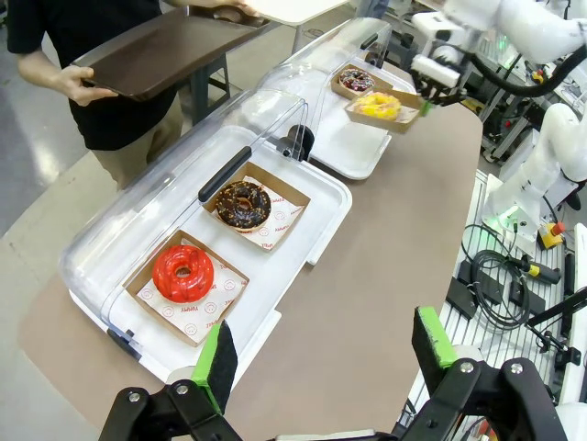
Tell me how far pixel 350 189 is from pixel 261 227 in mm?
203

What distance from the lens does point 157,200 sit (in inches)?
13.82

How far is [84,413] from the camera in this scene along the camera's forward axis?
14.30 inches

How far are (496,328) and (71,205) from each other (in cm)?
185.3

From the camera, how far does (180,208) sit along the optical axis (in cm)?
34.4

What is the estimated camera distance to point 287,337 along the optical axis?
0.48 m

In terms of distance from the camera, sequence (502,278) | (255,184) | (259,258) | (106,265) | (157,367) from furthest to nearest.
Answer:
(502,278)
(255,184)
(259,258)
(157,367)
(106,265)

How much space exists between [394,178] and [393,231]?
13.7 cm

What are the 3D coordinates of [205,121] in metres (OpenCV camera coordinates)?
(-0.126, -0.150, 0.459)

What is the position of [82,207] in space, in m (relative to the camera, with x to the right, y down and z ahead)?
(-1.072, -0.091, 1.465)

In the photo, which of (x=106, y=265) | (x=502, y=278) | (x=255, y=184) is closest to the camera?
(x=106, y=265)

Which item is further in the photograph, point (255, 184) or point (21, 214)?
point (21, 214)

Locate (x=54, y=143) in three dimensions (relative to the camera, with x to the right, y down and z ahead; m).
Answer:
(-1.444, -0.493, 1.619)

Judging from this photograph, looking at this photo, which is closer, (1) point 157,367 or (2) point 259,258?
(1) point 157,367

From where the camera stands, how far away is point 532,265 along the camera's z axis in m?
0.78

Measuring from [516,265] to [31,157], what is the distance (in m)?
2.39

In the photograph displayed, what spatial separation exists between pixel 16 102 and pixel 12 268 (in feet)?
4.61

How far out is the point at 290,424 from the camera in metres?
0.42

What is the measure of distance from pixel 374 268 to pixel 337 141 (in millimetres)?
294

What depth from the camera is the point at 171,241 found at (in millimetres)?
497

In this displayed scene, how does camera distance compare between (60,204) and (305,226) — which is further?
(60,204)

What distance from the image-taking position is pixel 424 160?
0.74 meters

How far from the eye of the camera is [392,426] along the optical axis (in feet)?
1.43
